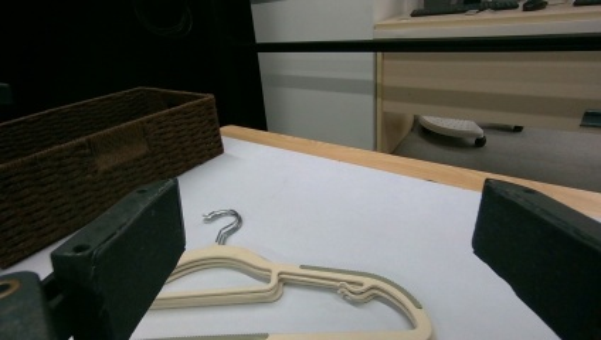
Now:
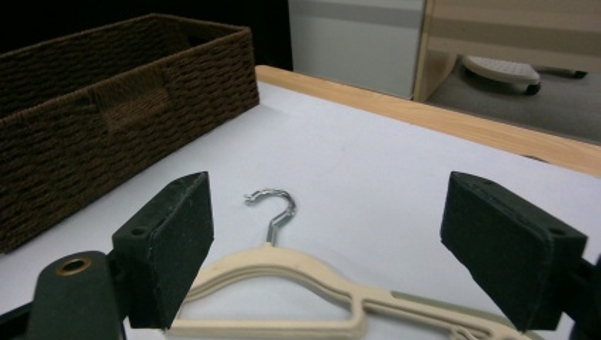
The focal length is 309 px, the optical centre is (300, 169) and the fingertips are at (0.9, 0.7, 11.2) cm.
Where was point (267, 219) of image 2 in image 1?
[218, 229]
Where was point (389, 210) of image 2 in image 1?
[312, 219]
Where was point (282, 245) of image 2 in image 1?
[227, 245]
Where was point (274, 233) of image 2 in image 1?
[223, 238]
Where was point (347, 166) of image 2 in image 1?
[286, 192]
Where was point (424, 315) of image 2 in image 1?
[320, 278]
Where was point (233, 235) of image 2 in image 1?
[193, 244]
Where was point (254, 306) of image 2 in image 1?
[201, 285]
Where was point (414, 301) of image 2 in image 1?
[315, 269]
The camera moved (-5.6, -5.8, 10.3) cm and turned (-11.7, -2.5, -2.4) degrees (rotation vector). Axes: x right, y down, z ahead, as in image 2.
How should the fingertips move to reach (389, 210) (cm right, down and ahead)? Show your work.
Match in image 1: (312, 219)
Lens distortion: small
With the camera's turn undone = (312, 219) rotated by (11.7, 2.5, 2.4) degrees = (325, 156)
Disparity in x = 325 − 389 = -64 px
Pixels from centre = 325 − 300 = 25 px
Depth = (focal length × move right − pixels from centre × move ahead) / disparity = (309 × (-5.6) − 25 × 10.3) / (-64) = (-1730.4 − 257.5) / (-64) = -1987.9 / (-64) = 31.1 cm
Right of the camera = (x − centre x) × depth / focal length = (389 − 300) × 31.1 / 309 = 9.0 cm
Down from the camera = (y − centre y) × depth / focal length = (210 − 169) × 31.1 / 309 = 4.1 cm
From the fingertips = (right, down, depth) − fingertips = (9.0, 4.1, 31.1) − (0.9, 0.7, 11.2) = (8.1, 3.4, 19.9) cm
Is that point where the fingertips would close? no
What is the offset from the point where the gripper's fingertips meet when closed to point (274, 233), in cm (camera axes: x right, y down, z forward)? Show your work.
Match in image 1: (223, 238)
Lens distortion: small
With the camera's turn undone = (223, 238) rotated by (11.7, 2.5, 2.4) degrees = (237, 171)
Disparity in y = 171 − 233 = -62 px
Pixels from centre = 171 − 169 = 2 px
Depth = (focal length × move down − pixels from centre × move ahead) / disparity = (309 × (-5.8) − 2 × 10.3) / (-62) = (-1792.2 − 20.6) / (-62) = -1812.8 / (-62) = 29.2 cm
Right of the camera = (x − centre x) × depth / focal length = (274 − 300) × 29.2 / 309 = -2.5 cm
Down from the camera = (y − centre y) × depth / focal length = (233 − 169) × 29.2 / 309 = 6.0 cm
From the fingertips = (right, down, depth) − fingertips = (-2.5, 6.0, 29.2) − (0.9, 0.7, 11.2) = (-3.4, 5.3, 18.0) cm
Is that point where the fingertips would close? no
